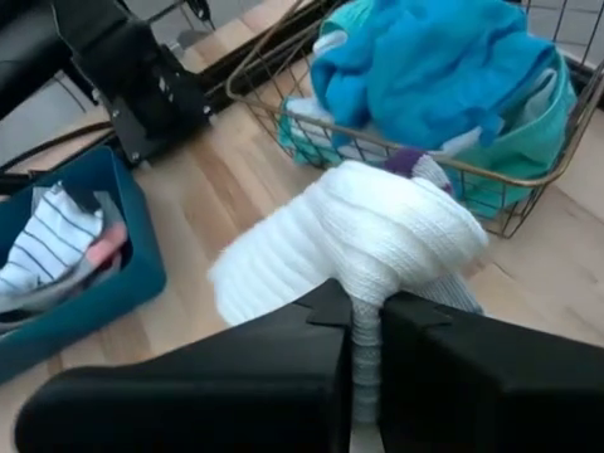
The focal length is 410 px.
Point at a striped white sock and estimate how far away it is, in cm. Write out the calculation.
Location: (55, 238)
Opposite edges: (18, 294), (77, 205)
Span in pixels = sqrt((77 - 18)^2 + (294 - 205)^2) = 107 px
Real span ≈ 10.5 cm
Depth = focal length * real span / span in pixels = 410 * 10.5 / 107 = 40.2 cm
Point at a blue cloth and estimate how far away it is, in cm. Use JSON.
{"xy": [438, 63], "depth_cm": 28.9}
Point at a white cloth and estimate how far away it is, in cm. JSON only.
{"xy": [374, 230], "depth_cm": 9.8}
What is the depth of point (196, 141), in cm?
53.0
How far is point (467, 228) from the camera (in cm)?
9.9
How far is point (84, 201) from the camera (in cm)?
44.5
